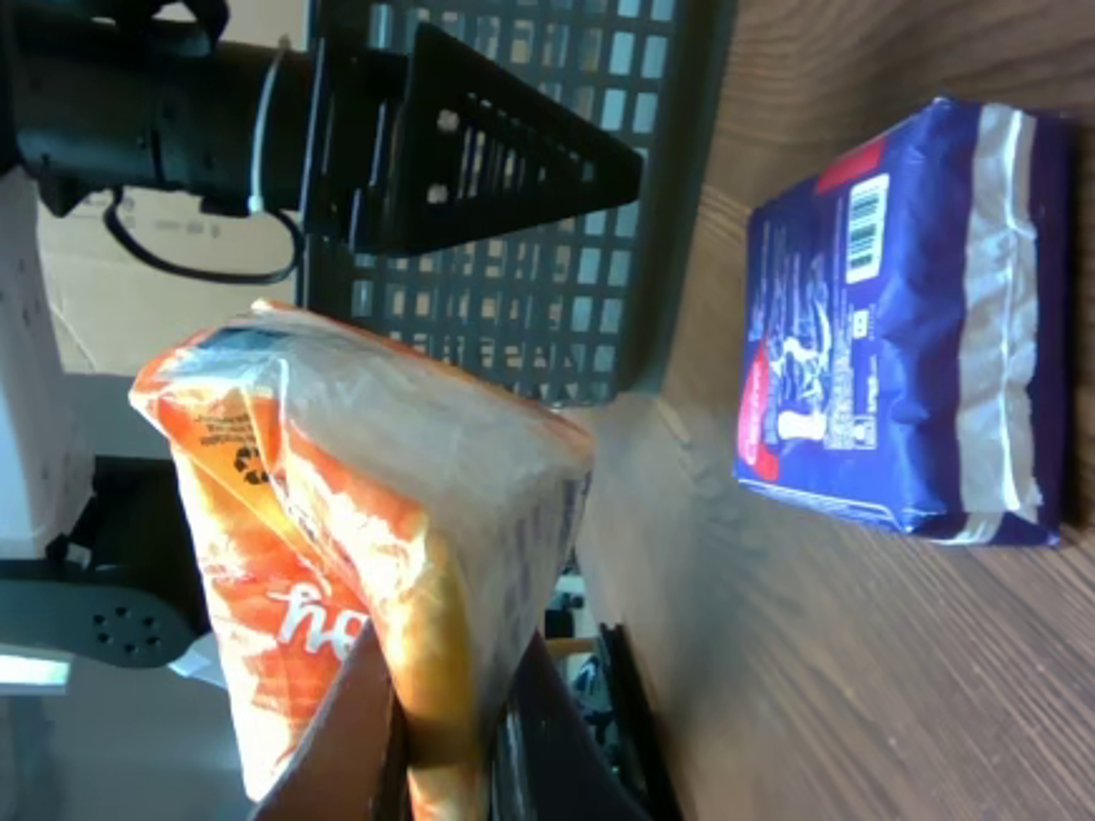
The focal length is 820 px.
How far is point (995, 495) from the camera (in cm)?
22.7
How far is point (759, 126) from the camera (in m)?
0.490
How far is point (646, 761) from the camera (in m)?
0.556
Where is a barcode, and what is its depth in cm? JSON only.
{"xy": [867, 202], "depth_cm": 25.8}
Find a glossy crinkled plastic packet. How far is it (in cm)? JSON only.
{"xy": [905, 397], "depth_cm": 23.6}
